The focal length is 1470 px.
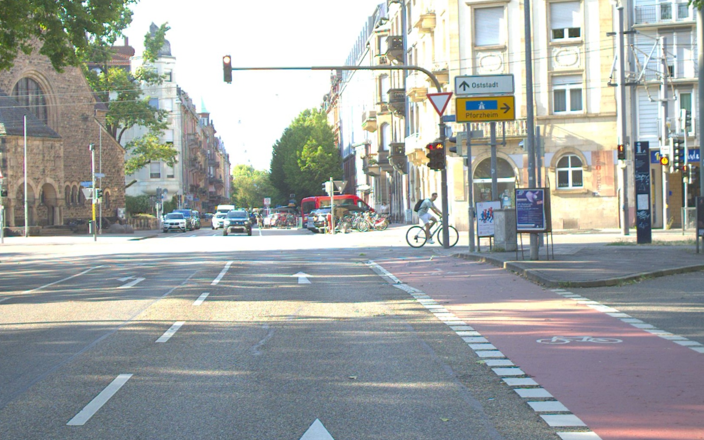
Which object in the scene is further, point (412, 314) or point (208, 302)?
point (208, 302)

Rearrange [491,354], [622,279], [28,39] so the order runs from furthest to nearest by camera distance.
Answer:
[28,39]
[622,279]
[491,354]

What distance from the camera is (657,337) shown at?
51.1 ft

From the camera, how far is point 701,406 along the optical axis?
1068cm

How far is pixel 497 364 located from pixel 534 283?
11555mm

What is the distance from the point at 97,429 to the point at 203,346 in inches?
223

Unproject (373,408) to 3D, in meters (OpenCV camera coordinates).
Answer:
(0.16, 1.36, 10.69)

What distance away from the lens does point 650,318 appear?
18.0 meters

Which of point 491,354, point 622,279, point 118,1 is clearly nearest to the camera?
point 491,354

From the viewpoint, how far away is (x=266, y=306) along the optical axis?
20.9 meters

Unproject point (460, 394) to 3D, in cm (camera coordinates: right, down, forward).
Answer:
(84, 133, 1133)

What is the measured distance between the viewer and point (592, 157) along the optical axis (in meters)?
78.3

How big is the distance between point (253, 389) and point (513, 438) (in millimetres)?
2984

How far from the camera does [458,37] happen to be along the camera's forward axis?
252 ft

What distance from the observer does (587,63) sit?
7292 cm

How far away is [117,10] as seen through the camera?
44.0 metres

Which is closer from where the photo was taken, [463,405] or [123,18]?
[463,405]

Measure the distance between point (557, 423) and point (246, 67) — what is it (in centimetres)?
3659

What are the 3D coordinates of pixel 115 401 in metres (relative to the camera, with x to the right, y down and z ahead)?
(-1.77, 1.35, 10.99)

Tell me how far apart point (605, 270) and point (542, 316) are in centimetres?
821

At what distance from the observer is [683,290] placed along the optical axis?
74.2 ft

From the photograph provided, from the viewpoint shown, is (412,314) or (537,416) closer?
(537,416)

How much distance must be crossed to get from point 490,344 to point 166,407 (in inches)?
199
